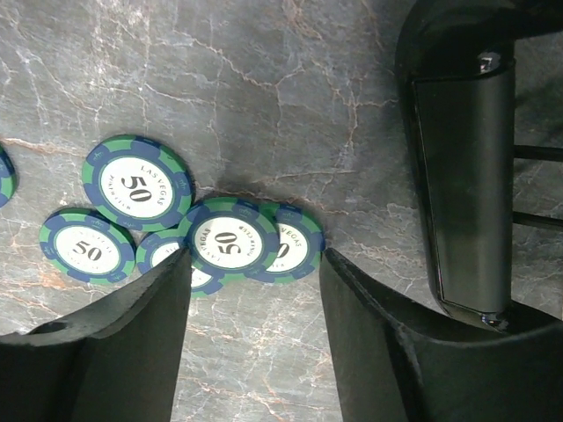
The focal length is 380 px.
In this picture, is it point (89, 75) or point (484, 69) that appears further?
point (89, 75)

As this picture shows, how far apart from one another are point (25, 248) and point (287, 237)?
113 mm

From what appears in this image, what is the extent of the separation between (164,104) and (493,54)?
3.59 inches

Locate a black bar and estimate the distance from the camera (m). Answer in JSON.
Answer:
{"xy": [464, 176], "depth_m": 0.110}

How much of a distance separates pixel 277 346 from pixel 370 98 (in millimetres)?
134

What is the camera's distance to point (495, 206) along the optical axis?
0.114 m

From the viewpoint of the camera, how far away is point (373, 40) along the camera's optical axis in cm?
11.0

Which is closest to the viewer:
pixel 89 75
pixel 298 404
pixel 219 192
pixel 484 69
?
pixel 484 69

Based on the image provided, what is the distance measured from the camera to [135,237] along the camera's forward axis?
15.3cm

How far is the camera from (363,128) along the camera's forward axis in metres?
0.126

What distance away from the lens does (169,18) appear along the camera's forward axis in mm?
105

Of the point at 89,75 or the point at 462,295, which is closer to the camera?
the point at 89,75

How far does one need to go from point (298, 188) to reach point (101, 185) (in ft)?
0.235

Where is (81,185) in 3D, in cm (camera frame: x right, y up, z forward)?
(-7.6, 0.9, 13.9)

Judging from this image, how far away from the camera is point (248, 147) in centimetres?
12.9

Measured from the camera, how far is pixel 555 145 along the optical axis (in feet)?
0.424

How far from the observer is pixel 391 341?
0.072 m

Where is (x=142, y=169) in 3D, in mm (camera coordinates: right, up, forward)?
(-49, 15, 130)
